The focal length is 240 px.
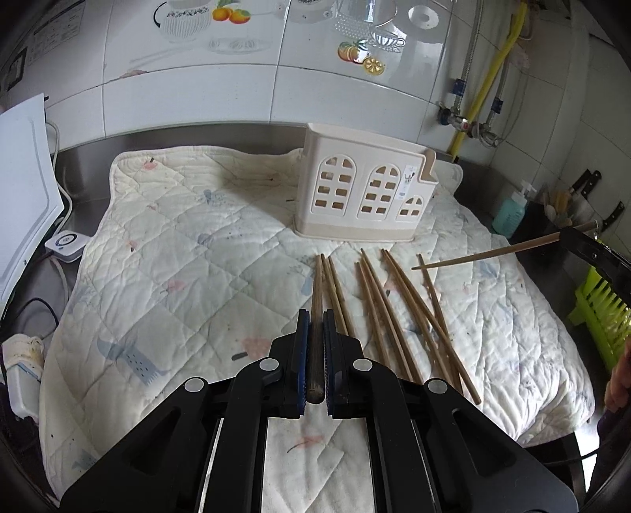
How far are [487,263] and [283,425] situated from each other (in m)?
0.415

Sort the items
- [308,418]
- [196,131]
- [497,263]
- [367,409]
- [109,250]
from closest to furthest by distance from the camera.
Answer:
[367,409] → [308,418] → [109,250] → [196,131] → [497,263]

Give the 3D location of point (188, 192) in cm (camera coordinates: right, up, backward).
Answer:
(-22.1, 10.7, -36.3)

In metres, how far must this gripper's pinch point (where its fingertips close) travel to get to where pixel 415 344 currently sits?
0.154

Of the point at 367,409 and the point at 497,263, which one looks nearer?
the point at 367,409

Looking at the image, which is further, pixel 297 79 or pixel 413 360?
pixel 297 79

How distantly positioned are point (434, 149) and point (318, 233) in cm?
39.9

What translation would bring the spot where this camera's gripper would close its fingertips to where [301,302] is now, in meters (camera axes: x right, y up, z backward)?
(-0.017, -0.014, -0.116)

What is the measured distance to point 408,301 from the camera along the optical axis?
270 millimetres

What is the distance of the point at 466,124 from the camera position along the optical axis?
15.64 inches

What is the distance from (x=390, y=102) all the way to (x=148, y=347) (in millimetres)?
552

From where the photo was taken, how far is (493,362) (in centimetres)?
21.6

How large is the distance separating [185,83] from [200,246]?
0.288m

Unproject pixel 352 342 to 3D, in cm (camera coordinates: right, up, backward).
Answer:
(1.4, -3.6, -9.4)

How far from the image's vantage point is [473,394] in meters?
0.179

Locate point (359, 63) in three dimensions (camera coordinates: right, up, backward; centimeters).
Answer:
(7.6, 35.2, -34.1)

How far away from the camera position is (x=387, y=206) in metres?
0.316

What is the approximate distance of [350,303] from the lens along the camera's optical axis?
0.258m

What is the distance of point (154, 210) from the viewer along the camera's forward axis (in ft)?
1.039

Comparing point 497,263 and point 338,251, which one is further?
point 497,263

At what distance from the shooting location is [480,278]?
1.091ft

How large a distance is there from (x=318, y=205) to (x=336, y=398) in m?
0.261

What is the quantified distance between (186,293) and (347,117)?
41.2cm

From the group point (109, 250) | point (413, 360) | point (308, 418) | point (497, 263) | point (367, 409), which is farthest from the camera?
point (497, 263)

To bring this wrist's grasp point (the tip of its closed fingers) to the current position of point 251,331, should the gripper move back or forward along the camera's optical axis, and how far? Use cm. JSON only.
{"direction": "forward", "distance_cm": 8.0}

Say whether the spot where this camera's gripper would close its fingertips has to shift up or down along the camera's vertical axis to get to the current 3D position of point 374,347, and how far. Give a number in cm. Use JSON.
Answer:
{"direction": "down", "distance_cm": 5.6}

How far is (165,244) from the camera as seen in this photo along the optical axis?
26.8 cm
